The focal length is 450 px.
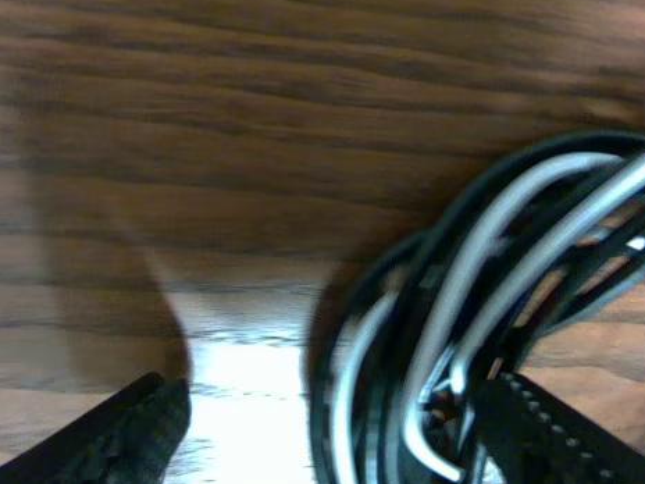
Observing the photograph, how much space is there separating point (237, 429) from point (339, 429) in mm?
27

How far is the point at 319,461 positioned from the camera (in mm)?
109

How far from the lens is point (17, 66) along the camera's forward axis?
7.7 cm

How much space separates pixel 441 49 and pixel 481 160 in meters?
0.024

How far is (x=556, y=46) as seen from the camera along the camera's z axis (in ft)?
0.295

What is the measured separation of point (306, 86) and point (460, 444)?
80 mm

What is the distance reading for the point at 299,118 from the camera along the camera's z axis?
0.087m

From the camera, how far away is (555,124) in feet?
0.311

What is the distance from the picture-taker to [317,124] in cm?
8.8

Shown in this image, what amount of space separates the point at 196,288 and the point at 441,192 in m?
0.055

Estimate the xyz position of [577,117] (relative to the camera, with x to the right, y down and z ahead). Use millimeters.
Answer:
(55, -27, 95)

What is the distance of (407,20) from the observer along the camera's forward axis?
0.276ft

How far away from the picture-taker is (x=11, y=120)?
0.080 metres

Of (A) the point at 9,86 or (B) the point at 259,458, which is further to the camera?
(B) the point at 259,458

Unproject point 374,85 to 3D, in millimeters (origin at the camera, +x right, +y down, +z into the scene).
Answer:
(10, -30, 87)

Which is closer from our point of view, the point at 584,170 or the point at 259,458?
the point at 584,170

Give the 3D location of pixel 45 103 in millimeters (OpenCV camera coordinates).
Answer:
(-49, -24, 80)

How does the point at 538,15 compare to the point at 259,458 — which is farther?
the point at 259,458

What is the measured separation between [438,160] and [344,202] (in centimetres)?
2.2

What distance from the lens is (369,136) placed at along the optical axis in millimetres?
90
